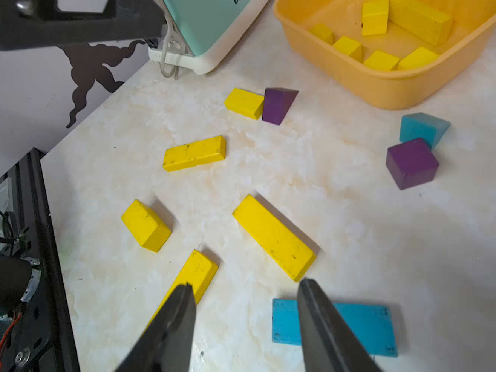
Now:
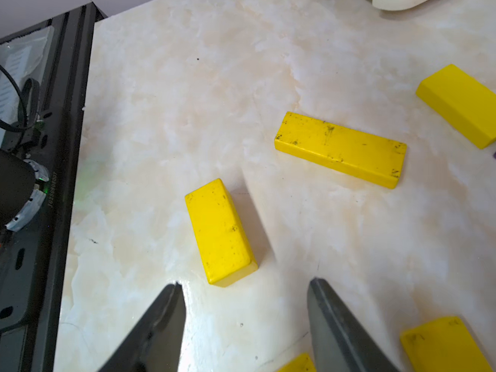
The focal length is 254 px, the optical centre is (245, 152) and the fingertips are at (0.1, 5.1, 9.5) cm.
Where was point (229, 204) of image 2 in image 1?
[143, 207]
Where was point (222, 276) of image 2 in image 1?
[146, 238]
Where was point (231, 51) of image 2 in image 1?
[133, 133]
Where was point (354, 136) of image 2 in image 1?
[199, 143]
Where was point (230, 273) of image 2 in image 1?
[151, 235]
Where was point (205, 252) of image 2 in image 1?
[135, 233]
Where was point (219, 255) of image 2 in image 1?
[141, 230]
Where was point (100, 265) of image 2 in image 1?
[88, 287]
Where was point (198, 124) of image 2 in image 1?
[123, 183]
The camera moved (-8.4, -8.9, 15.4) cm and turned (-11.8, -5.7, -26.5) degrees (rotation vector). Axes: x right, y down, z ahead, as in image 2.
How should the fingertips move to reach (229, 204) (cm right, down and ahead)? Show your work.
In image 1: (143, 207)
Lens distortion: small
With the camera's turn undone = (143, 207) rotated by (11.8, 5.7, 26.5) degrees = (170, 111)
Shift in y = 111 − 204 = -93 px
Pixels from centre = 111 − 152 = -41 px
Depth = (focal length × move down − pixels from centre × move ahead) ÷ shift = (254 × (-8.9) − (-41) × 15.4) ÷ (-93) = (-2260.6 − (-631.4)) ÷ (-93) = -1629.2 ÷ (-93) = 17.5 cm
Right of the camera ≈ -1.1 cm
Down from the camera ≈ 3.4 cm
Offset = (right, down, depth) − fingertips = (-1.1, 3.4, 17.5) − (0.1, 5.1, 9.5) = (-1.2, -1.7, 8.0) cm
Between the fingers? no
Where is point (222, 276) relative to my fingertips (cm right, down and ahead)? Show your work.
In image 1: (146, 238)
Lens distortion: small
With the camera's turn undone = (146, 238) rotated by (11.8, 5.7, 26.5) degrees = (161, 139)
Shift in y = 139 − 276 = -137 px
Pixels from centre = 139 − 152 = -13 px
Depth = (focal length × move down − pixels from centre × move ahead) ÷ shift = (254 × (-8.9) − (-13) × 15.4) ÷ (-137) = (-2260.6 − (-200.2)) ÷ (-137) = -2060.4 ÷ (-137) = 15.0 cm
Right of the camera ≈ -1.4 cm
Down from the camera ≈ 6.8 cm
Offset = (right, down, depth) − fingertips = (-1.4, 6.8, 15.0) − (0.1, 5.1, 9.5) = (-1.5, 1.7, 5.5) cm
Between the fingers? no
